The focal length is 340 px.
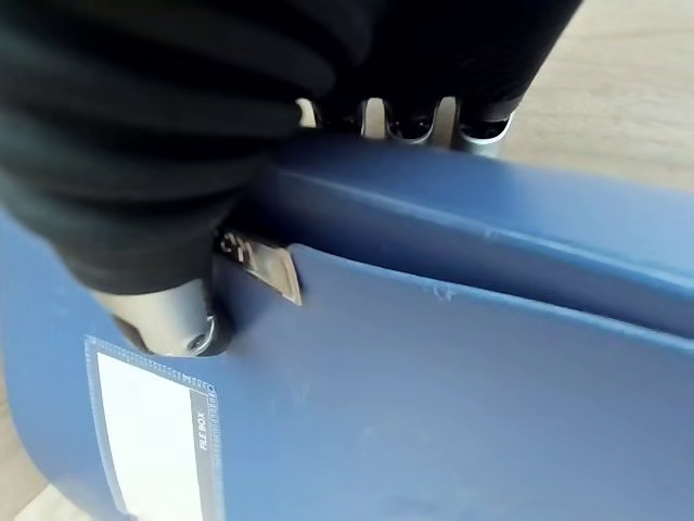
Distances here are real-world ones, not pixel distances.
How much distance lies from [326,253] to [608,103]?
0.136 meters

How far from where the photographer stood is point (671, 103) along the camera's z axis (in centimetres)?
12.4

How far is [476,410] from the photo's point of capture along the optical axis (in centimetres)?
8.1

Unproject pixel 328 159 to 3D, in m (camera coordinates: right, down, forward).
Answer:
(0.000, -0.027, 0.081)

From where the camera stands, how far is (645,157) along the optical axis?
132 mm

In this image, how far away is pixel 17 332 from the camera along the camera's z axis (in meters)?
0.145

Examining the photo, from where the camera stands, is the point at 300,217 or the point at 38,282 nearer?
the point at 300,217

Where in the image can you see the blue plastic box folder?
(434, 369)

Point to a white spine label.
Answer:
[153, 434]

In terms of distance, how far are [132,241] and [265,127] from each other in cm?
3.1

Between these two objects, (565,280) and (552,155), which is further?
(552,155)

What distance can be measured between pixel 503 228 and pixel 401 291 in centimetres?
2.5

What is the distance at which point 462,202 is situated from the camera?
0.074m

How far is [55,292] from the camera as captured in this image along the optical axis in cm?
12.7

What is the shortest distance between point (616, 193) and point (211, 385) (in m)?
0.128

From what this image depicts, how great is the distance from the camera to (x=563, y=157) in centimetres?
14.3

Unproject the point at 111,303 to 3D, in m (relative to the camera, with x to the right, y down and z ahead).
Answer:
(-0.053, 0.007, 0.083)

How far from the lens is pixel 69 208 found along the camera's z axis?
0.202 feet

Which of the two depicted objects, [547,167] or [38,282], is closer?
[547,167]
